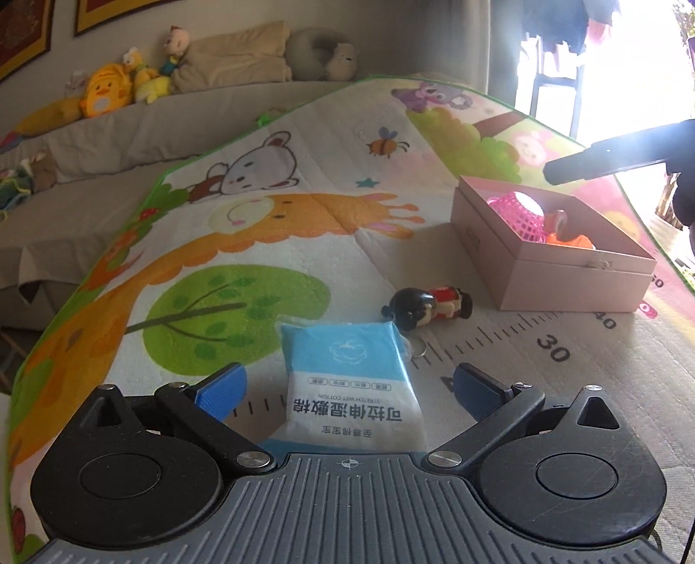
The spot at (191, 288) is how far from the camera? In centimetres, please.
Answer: 27.8 centimeters
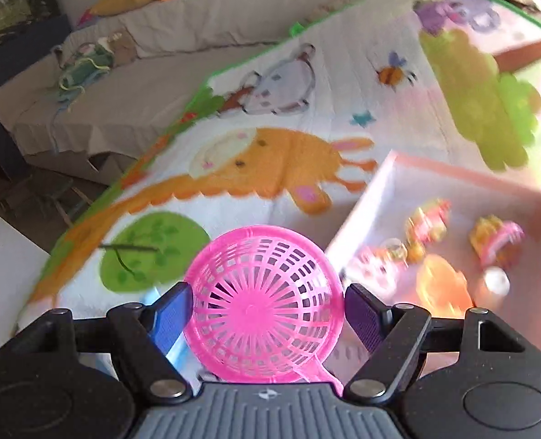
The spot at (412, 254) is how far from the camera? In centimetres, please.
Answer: 31.5 centimeters
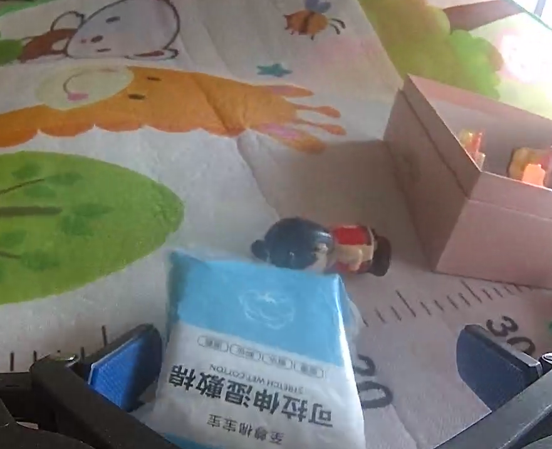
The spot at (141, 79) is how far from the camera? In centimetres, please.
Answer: 43.8 centimeters
